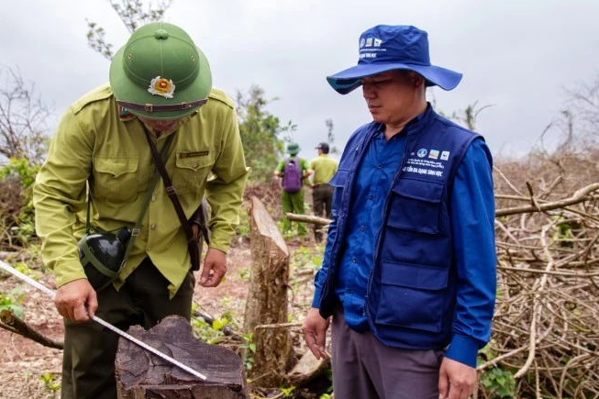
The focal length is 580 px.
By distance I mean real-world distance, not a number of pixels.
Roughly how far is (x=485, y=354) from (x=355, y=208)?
2167 mm

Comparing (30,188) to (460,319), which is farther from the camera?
(30,188)

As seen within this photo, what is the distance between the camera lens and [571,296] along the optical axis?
13.4 ft

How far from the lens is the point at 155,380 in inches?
73.3

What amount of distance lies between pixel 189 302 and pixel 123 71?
1.21 meters

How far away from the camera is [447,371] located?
186cm

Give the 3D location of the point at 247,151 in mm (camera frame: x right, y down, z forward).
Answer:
(-1476, -1348, 16296)

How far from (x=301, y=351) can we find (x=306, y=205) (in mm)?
10351

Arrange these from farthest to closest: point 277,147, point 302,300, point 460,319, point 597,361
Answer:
point 277,147
point 302,300
point 597,361
point 460,319

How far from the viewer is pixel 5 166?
951cm

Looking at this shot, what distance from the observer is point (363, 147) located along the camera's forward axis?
221 cm

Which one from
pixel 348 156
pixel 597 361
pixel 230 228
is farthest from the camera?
pixel 597 361

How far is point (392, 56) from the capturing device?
6.50 ft

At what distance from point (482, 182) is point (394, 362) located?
687 millimetres

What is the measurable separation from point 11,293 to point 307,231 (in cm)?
657

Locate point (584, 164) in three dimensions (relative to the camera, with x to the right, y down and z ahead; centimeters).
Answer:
(457, -56, 913)

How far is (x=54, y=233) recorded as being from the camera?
7.82 feet

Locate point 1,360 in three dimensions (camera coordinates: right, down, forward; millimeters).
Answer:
(-2308, 1243, 4495)

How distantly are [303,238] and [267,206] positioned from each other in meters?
3.13

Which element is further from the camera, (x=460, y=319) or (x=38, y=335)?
(x=38, y=335)

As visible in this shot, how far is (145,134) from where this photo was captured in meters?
2.56

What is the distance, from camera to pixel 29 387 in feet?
11.7

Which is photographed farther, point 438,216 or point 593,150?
point 593,150
